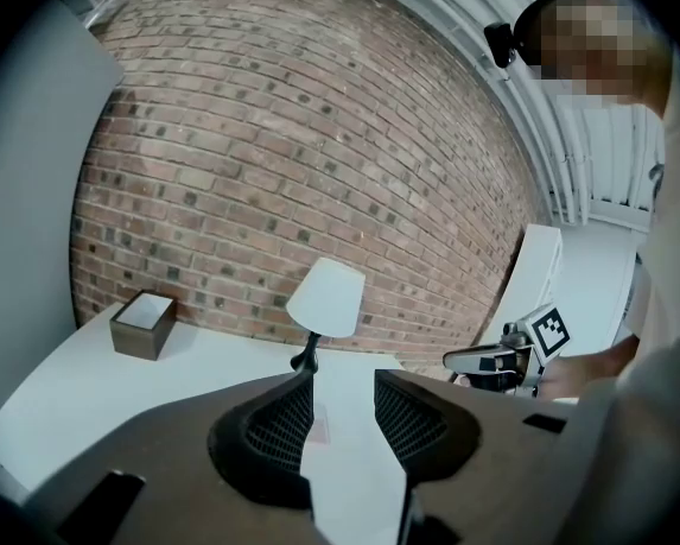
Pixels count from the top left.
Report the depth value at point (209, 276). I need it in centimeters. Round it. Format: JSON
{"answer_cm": 49}
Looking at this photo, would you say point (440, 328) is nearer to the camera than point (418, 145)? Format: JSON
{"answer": false}
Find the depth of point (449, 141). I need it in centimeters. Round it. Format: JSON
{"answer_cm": 64}
